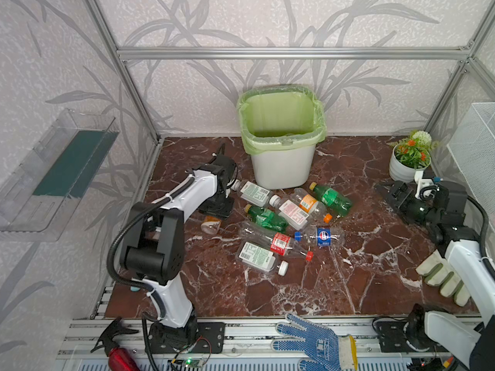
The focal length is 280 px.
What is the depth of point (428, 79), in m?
1.082
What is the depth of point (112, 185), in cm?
98.0
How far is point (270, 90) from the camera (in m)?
0.970
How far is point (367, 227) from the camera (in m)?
0.968
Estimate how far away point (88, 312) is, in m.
0.837
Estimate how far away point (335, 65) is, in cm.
103.6
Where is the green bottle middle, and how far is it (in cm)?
(265, 218), 94.1 cm
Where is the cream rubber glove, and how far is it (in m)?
(436, 273), 0.847 m
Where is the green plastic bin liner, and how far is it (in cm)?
(270, 117), 104.4 cm
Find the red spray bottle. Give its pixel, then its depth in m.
(123, 367), 0.679 m
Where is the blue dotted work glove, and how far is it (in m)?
(328, 352), 0.725 m
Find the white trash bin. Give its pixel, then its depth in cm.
(281, 169), 101.1 cm
